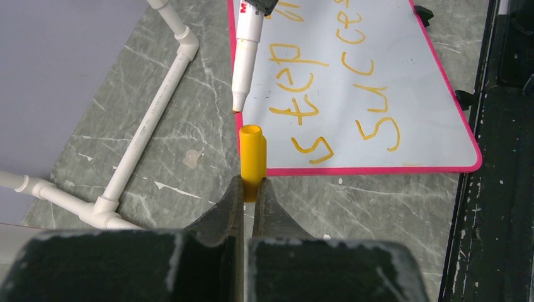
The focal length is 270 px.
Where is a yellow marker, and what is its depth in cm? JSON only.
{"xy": [252, 143], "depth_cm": 12.9}
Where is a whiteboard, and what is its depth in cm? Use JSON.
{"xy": [349, 67], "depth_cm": 30.7}
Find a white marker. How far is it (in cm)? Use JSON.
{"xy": [250, 15], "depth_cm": 10.3}
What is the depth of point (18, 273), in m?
0.031
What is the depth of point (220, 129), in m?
0.464
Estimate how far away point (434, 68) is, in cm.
34.9
